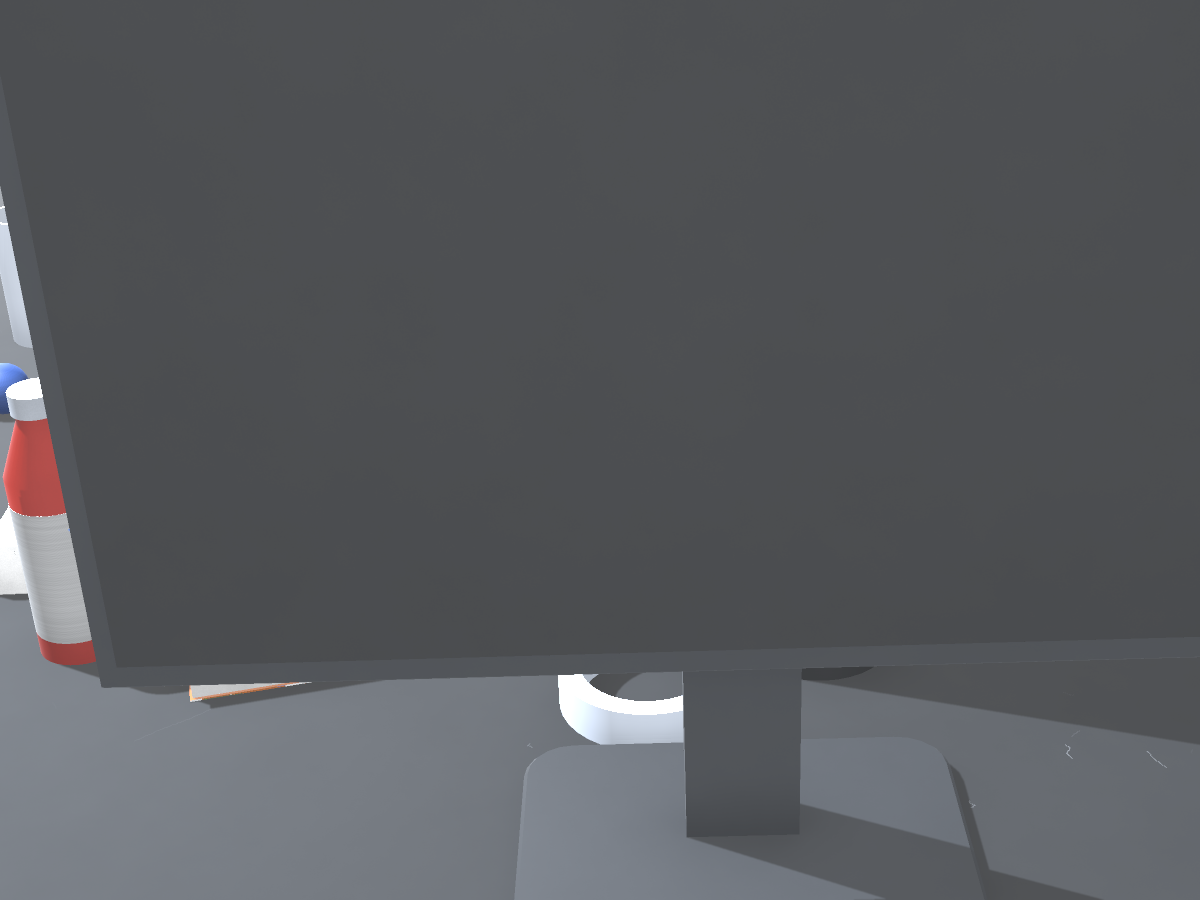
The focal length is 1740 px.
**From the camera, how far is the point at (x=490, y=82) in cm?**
about 67.5 cm

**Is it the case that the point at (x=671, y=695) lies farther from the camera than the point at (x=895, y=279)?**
yes

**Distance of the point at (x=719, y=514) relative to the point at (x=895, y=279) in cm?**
about 12.9 cm

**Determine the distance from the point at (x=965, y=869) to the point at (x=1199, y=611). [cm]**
about 16.4 cm

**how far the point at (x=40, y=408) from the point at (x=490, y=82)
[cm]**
about 41.5 cm

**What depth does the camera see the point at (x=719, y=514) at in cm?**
about 75.9 cm

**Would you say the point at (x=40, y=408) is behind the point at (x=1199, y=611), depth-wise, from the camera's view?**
yes

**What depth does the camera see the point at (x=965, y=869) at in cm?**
about 82.2 cm

